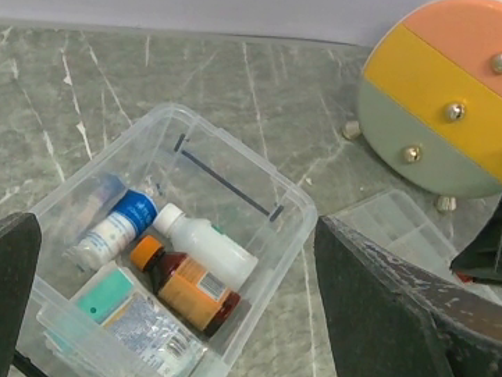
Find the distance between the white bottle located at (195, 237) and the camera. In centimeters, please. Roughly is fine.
It's roughly 49cm from the lens.
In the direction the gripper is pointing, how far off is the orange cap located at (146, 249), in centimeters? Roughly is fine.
17cm or so.
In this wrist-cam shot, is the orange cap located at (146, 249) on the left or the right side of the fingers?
My answer: left.
